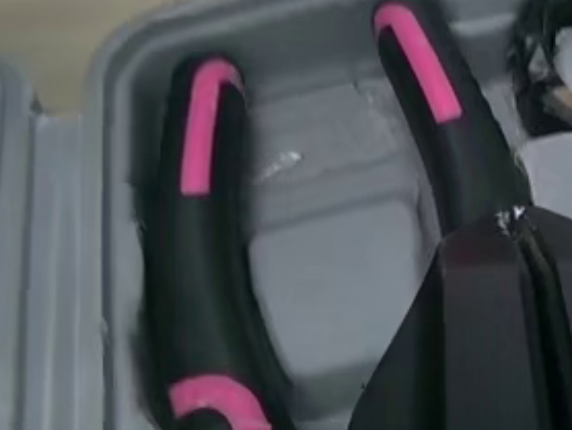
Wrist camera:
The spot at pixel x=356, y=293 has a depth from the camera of 12.4cm.
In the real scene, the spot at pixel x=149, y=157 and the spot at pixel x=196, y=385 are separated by 4.2cm, point to point.
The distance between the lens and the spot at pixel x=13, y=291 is 12.3cm.
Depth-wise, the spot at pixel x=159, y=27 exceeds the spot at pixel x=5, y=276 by 2.0cm.
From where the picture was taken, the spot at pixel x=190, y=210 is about 12.5cm away.
